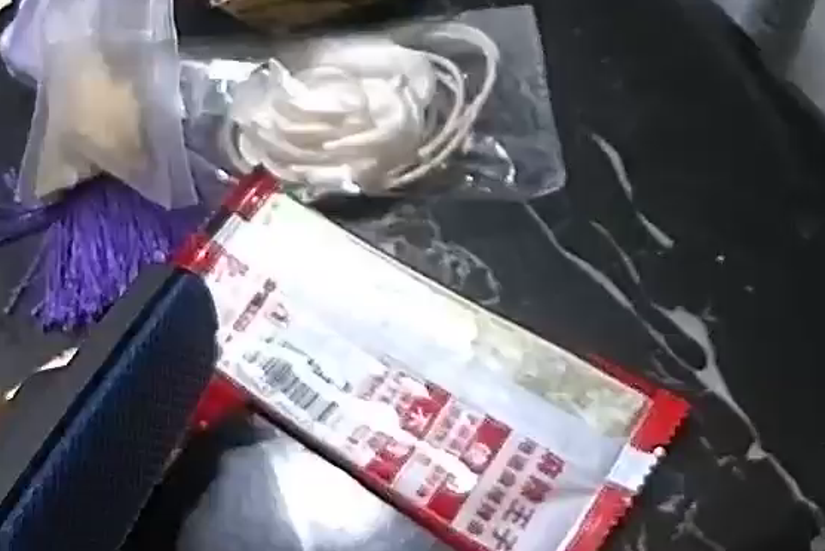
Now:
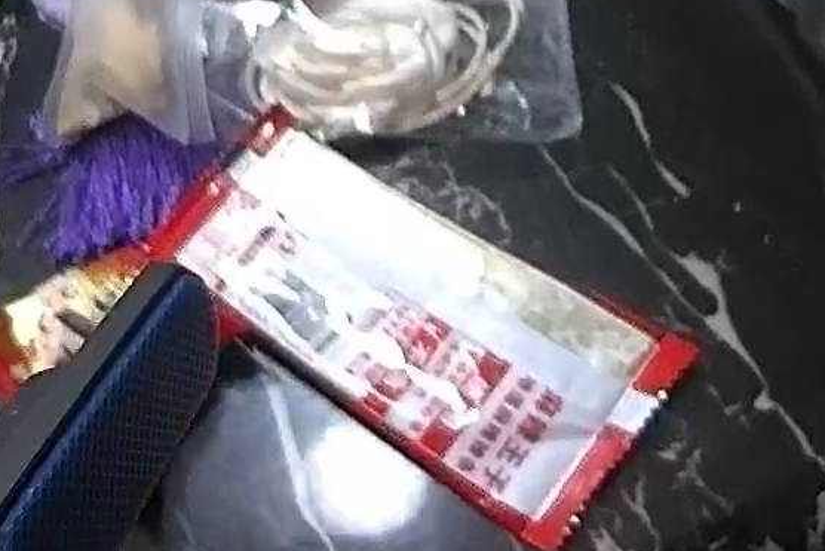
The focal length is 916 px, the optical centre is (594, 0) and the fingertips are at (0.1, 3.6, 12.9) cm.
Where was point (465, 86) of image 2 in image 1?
[445, 142]
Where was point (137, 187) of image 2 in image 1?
[121, 251]
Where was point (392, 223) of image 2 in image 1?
[383, 288]
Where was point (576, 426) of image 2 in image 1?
[577, 486]
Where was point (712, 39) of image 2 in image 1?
[687, 81]
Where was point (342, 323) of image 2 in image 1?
[340, 392]
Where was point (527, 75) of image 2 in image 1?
[507, 126]
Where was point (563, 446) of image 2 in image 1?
[566, 505]
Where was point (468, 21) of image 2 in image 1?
[445, 72]
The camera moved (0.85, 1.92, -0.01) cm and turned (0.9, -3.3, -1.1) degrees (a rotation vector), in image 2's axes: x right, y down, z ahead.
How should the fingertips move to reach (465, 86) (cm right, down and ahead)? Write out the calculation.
Same point in image 1: (445, 142)
Lens distortion: small
With the camera's turn undone = (445, 142) rotated by (-0.9, 3.3, 1.1) degrees = (496, 153)
Parallax in y = 153 - 86 = 67 px
Pixels from centre = 153 - 0 = 153 px
Depth = (focal length * move down - pixels from centre * move ahead) / parallax = (916 * 1.92 - 153 * (-0.01)) / 67 = (1758.72 - (-1.53)) / 67 = 1760.25 / 67 = 26.3 cm
Right of the camera = (x - centre x) * depth / focal length = (465 - 594) * 26.3 / 916 = -3.7 cm
Down from the camera = (y - centre y) * depth / focal length = (86 - 0) * 26.3 / 916 = 2.5 cm
From the fingertips = (right, down, depth) - fingertips = (-3.7, 2.5, 26.3) - (0.1, 3.6, 12.9) = (-3.8, -1.1, 13.4) cm
Would closing now pinch that exact spot? no
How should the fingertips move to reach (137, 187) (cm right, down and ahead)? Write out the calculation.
Same point in image 1: (121, 251)
Lens distortion: too large to triangulate
Depth by eye: about 24.1 cm
Right of the camera: about -13.4 cm
Down from the camera: about 5.5 cm
From the fingertips = (right, down, depth) - fingertips = (-13.4, 5.5, 24.1) - (0.1, 3.6, 12.9) = (-13.5, 1.9, 11.2) cm
Would closing now pinch that exact spot? no
